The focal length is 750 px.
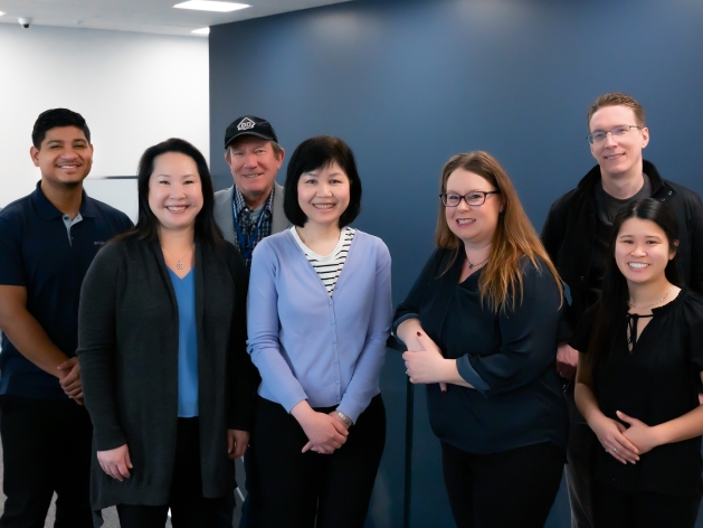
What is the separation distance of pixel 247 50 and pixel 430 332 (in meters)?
9.08

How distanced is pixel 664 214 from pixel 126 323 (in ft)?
4.91

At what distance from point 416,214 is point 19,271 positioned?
6239 millimetres

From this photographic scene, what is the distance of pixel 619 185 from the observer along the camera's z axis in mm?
2467

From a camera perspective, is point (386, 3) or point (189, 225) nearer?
point (189, 225)

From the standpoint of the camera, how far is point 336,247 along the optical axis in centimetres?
222

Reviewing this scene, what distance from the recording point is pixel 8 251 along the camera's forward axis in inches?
98.2

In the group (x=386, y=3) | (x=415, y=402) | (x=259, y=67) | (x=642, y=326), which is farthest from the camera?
(x=259, y=67)

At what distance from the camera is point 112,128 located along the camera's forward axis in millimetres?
13074

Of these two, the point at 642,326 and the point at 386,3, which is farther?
the point at 386,3

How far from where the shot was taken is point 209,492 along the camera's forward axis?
2.16 metres

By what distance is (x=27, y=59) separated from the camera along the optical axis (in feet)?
40.2

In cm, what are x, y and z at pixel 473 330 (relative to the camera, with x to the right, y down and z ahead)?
(32, 18, 197)

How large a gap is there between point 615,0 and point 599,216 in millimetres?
4490

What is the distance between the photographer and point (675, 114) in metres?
5.90

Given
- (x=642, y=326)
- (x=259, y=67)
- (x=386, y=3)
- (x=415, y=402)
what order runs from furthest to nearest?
(x=259, y=67), (x=386, y=3), (x=415, y=402), (x=642, y=326)

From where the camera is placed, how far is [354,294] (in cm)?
215

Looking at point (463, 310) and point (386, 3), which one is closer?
point (463, 310)

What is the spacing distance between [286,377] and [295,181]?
1.87 feet

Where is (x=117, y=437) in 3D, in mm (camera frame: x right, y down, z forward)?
(-649, 483, 2091)

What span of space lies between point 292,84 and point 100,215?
751 cm

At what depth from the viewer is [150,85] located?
526 inches

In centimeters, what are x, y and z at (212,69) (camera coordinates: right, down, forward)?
(-205, -286, 1109)
